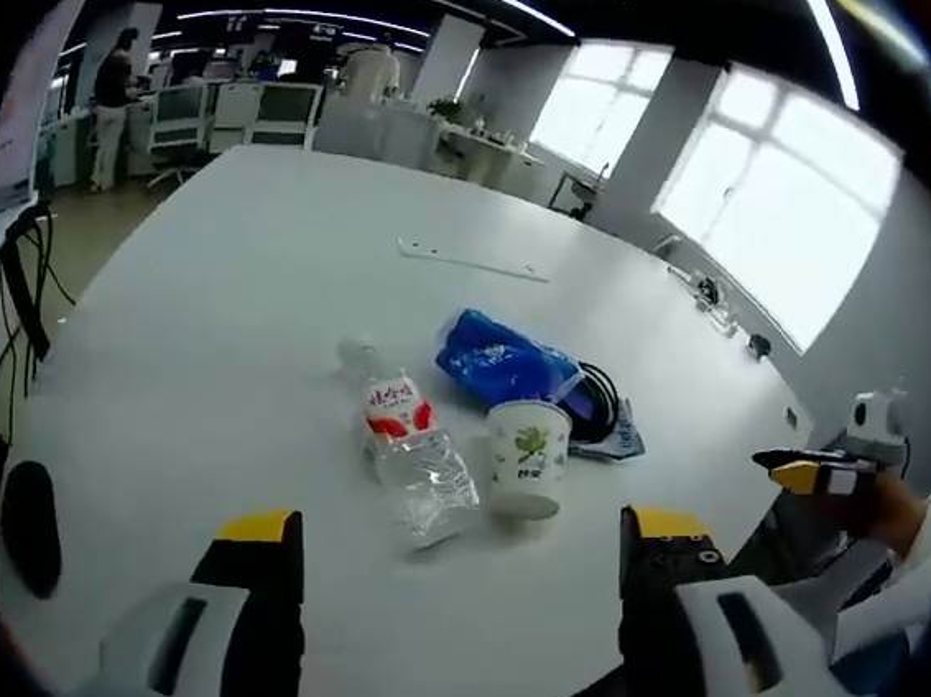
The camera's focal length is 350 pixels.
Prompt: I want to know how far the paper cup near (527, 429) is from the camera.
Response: 10.2 inches.

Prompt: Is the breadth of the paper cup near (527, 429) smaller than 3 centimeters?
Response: Nope.

